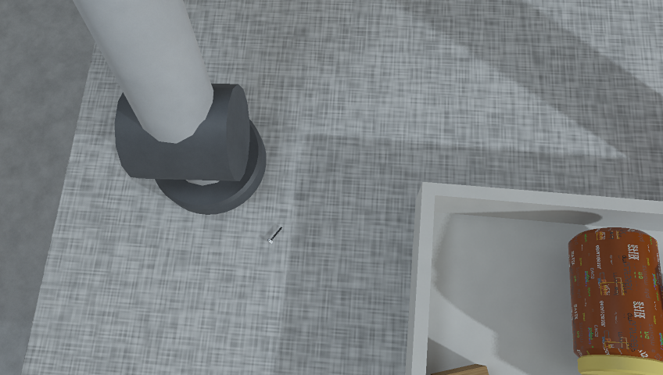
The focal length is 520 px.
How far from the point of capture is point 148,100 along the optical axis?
458 mm

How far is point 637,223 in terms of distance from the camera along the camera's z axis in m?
0.576

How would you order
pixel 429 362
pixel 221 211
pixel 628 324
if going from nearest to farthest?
pixel 628 324 < pixel 429 362 < pixel 221 211

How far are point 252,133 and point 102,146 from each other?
0.664 ft

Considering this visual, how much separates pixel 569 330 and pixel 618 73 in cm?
32.6

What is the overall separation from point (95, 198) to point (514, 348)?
0.523 meters

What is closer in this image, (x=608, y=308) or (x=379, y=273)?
(x=608, y=308)

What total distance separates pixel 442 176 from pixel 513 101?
0.134 m

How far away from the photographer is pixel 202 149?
50.9 cm

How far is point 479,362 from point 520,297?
0.281 feet

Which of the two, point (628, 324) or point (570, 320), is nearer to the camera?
point (628, 324)

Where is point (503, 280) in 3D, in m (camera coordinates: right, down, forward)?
(0.193, 0.104, 0.592)

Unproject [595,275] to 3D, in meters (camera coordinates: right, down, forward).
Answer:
(0.259, 0.086, 0.515)

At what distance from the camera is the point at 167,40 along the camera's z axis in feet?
1.367

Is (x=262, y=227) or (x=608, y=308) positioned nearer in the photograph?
(x=608, y=308)

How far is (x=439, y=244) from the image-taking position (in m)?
0.607

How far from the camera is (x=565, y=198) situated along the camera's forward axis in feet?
1.774

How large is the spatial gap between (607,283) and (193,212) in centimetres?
45.3

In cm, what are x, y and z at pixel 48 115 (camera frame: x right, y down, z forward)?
(-93.1, -23.7, 172.4)

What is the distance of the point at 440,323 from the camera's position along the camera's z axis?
582 mm

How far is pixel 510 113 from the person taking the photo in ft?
2.134

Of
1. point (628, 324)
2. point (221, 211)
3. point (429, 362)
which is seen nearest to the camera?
point (628, 324)

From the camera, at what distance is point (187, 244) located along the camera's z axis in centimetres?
62.7
